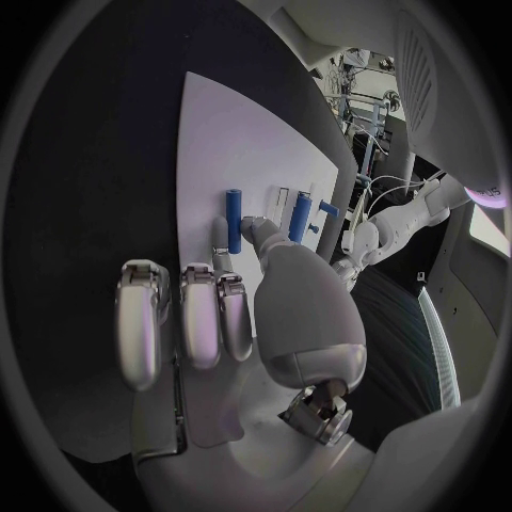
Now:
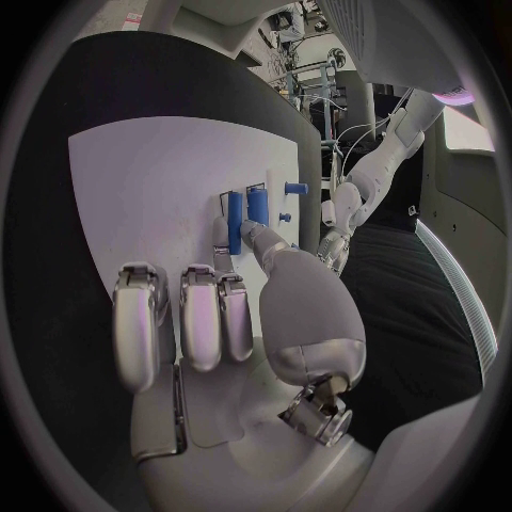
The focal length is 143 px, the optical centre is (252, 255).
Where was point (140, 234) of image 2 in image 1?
[218, 186]
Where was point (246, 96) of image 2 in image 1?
[314, 114]
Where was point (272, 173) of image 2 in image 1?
[315, 187]
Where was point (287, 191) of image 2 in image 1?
[320, 207]
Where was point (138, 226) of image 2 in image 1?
[218, 180]
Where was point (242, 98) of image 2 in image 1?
[311, 115]
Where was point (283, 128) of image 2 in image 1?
[331, 152]
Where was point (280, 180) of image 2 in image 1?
[317, 195]
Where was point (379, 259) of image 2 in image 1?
[377, 307]
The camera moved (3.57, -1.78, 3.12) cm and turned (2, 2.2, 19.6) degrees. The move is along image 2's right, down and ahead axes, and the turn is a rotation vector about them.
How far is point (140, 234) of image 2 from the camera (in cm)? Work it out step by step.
Match in image 1: (218, 186)
Lens distortion: too large to triangulate
Estimated depth ≈ 8.8 cm
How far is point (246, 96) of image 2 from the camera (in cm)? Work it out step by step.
Match in image 1: (314, 114)
Lens distortion: too large to triangulate
Estimated depth ≈ 16.0 cm
